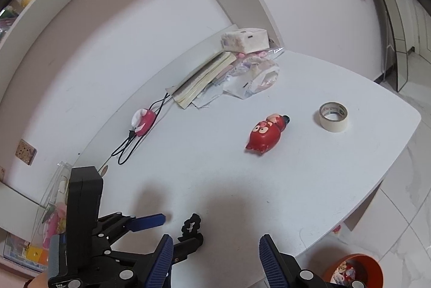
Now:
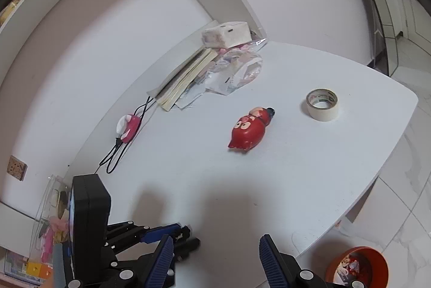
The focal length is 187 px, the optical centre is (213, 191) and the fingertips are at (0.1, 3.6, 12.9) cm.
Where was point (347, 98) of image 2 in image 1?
[356, 113]
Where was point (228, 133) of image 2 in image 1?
[246, 136]
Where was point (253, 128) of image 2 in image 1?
[270, 133]
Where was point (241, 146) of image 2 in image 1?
[258, 148]
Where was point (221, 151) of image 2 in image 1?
[237, 151]
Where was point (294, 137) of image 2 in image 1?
[306, 144]
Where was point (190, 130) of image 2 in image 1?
[207, 130]
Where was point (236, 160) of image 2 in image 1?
[251, 161]
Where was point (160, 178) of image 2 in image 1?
[173, 173]
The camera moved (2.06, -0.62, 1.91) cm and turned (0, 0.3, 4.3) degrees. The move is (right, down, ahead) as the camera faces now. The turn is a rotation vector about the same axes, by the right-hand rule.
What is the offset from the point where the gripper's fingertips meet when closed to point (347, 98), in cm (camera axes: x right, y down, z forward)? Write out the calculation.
In image 1: (356, 113)
Lens distortion: too large to triangulate
Depth by eye ≈ 19.0 cm
Right of the camera ≈ 19.1 cm
Down from the camera ≈ -13.3 cm
From the fingertips = (right, down, depth) − fingertips = (19.1, -13.3, 19.0) − (0.1, 3.6, 12.9) = (19.0, -16.9, 6.1) cm
Between the fingers? no
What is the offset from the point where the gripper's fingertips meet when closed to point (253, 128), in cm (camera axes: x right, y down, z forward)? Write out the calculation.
In image 1: (270, 133)
Lens distortion: too large to triangulate
Depth by eye ≈ 22.7 cm
Right of the camera ≈ 5.1 cm
Down from the camera ≈ -8.1 cm
From the fingertips = (right, down, depth) − fingertips = (5.1, -8.1, 22.7) − (0.1, 3.6, 12.9) = (5.0, -11.7, 9.8) cm
Between the fingers? no
